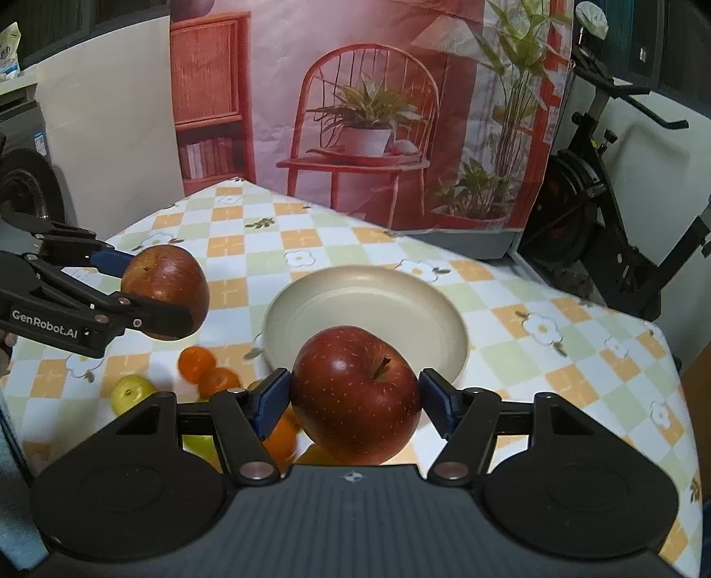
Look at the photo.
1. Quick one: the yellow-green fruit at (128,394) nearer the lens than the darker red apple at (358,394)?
No.
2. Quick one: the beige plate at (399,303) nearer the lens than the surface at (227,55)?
Yes.
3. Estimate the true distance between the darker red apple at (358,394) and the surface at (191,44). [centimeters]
Looks like 88.0 centimeters.
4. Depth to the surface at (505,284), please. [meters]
I'd say 0.427 meters.
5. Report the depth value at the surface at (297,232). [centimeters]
Looks like 49.0 centimeters.
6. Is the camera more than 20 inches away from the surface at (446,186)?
Yes.
